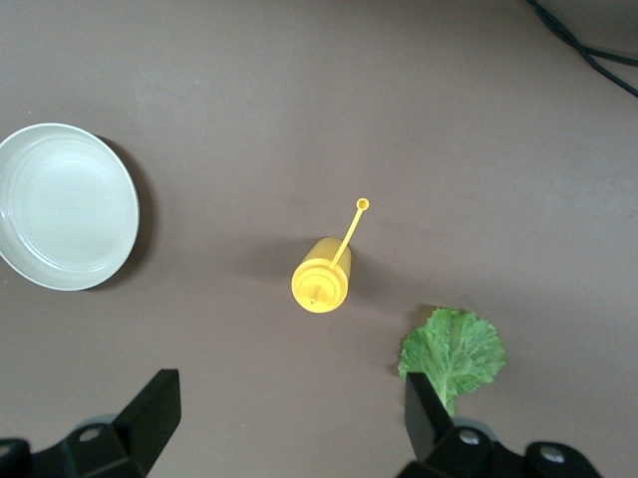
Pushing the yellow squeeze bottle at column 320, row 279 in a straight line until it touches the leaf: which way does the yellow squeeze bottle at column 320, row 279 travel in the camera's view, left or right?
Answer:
Right
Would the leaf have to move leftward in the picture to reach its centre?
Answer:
Yes
